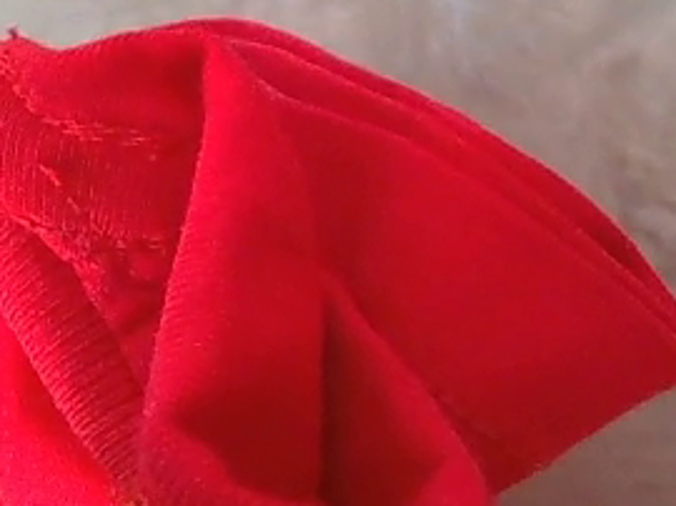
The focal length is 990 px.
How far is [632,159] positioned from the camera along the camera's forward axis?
0.541 feet

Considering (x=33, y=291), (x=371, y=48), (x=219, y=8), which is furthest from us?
(x=219, y=8)

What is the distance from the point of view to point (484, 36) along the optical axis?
182 millimetres

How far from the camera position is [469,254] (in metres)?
0.091

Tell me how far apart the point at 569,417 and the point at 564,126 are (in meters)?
0.091

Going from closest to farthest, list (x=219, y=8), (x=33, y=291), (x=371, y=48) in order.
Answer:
(x=33, y=291)
(x=371, y=48)
(x=219, y=8)

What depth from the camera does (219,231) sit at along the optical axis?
0.073 m

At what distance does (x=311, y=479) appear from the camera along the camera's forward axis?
6.8 cm

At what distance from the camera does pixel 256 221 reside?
0.245ft

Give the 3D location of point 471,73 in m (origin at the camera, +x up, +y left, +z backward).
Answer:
(0.034, -0.025, -0.185)

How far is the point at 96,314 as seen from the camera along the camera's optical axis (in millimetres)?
87

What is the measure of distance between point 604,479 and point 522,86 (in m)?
0.070

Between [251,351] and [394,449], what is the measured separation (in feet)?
0.040

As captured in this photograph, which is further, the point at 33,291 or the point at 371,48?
the point at 371,48

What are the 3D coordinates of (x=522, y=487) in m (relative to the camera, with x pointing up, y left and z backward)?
(-0.043, -0.034, -0.190)

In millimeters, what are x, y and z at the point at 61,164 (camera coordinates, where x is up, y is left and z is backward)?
(8, 25, -89)

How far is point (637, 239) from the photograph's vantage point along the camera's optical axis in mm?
166

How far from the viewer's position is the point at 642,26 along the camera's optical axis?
0.526 feet

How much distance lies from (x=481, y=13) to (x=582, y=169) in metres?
0.035

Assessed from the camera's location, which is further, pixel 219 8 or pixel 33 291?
pixel 219 8

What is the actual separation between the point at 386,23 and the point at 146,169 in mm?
121

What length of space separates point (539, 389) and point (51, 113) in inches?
2.01
